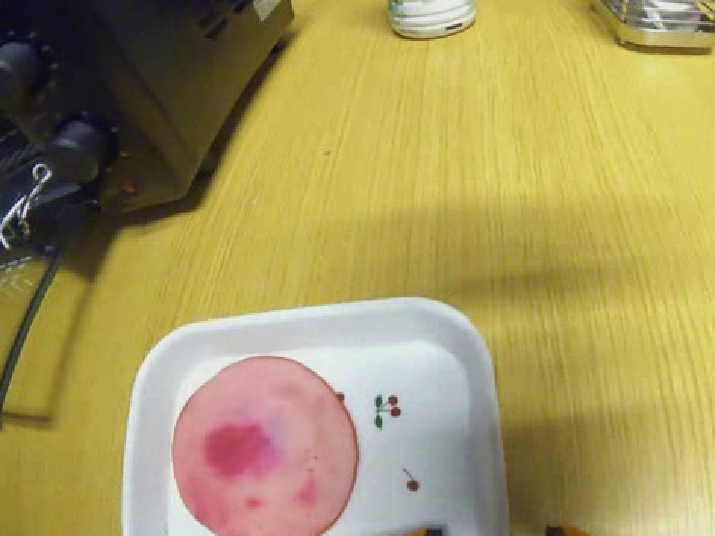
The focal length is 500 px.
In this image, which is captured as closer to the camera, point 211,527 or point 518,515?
point 518,515

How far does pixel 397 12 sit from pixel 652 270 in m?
0.284

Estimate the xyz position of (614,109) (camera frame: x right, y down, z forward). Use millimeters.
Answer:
(132, -106, 235)

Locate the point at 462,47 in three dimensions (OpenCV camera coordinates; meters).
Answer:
(0.062, -0.181, 0.316)

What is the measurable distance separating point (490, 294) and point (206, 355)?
0.428 feet

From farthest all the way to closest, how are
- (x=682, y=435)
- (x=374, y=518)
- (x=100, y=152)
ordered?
(x=100, y=152) → (x=374, y=518) → (x=682, y=435)

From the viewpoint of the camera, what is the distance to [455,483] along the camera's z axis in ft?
0.507

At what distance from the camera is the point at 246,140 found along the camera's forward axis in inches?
12.82

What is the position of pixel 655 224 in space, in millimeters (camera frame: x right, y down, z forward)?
(125, -25, 185)

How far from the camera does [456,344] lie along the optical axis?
0.182m

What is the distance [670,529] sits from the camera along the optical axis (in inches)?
4.61

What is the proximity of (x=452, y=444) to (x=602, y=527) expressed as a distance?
63 millimetres

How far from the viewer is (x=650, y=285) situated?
170mm

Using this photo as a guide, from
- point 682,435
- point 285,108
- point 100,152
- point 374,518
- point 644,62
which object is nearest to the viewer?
point 682,435

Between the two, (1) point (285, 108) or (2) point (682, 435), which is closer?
(2) point (682, 435)

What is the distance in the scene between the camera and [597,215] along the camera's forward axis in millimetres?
198

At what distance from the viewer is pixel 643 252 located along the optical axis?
0.180 meters

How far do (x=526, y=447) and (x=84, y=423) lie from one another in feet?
0.778

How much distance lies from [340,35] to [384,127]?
0.175 metres

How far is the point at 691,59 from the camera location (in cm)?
24.6

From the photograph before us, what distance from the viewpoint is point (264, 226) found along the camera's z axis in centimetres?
26.5

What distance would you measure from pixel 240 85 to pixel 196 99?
60 millimetres

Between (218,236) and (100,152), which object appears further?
(218,236)
